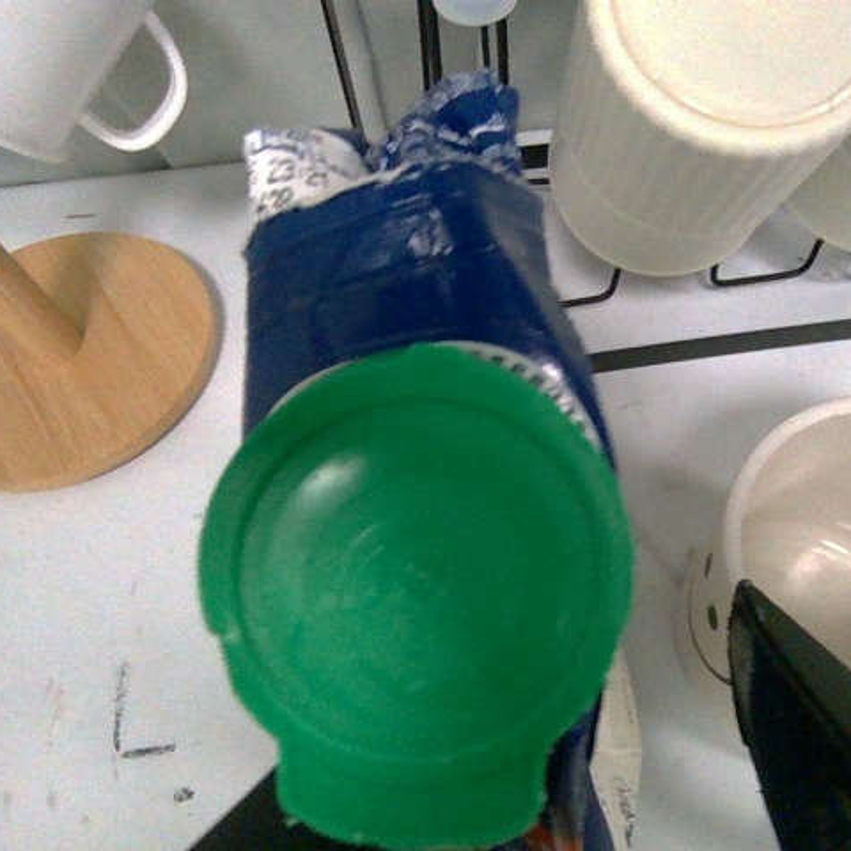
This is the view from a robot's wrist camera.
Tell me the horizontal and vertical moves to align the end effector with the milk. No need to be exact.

2 cm to the left, 4 cm up

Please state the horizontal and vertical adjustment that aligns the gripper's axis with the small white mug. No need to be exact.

14 cm to the left, 6 cm up

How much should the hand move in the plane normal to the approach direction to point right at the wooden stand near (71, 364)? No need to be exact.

19 cm to the left, 5 cm down

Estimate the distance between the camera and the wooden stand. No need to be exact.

28 cm

